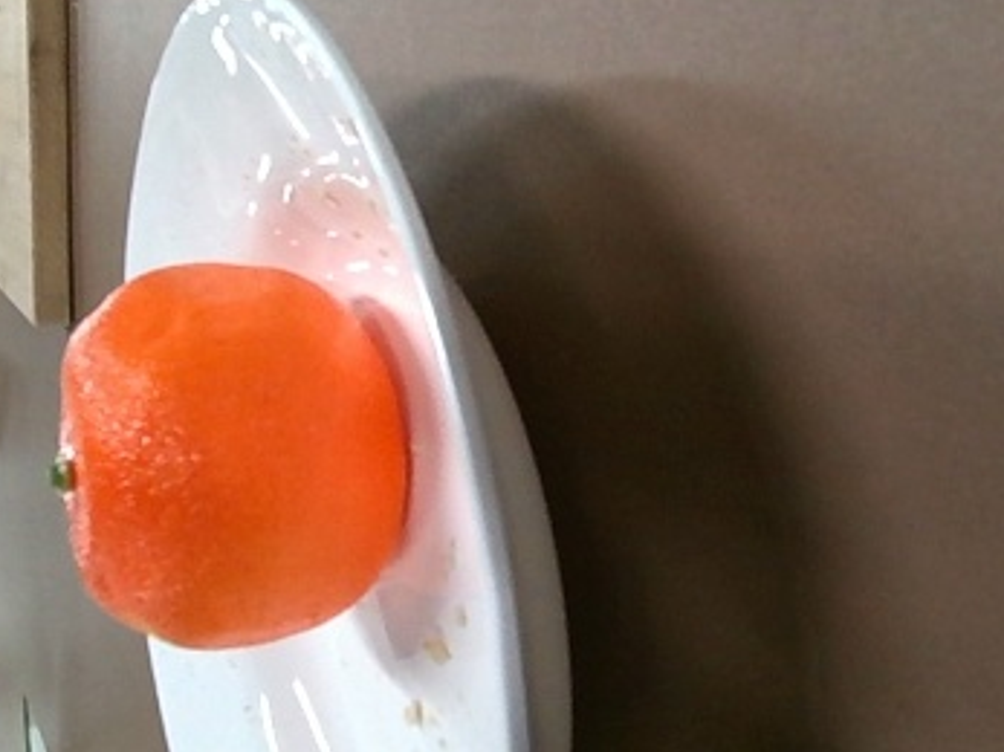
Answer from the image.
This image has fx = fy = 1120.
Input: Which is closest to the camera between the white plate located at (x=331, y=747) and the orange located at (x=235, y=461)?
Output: The orange.
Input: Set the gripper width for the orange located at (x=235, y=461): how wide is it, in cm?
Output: 5.8 cm.
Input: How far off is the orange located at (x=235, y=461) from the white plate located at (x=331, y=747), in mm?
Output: 100 mm.
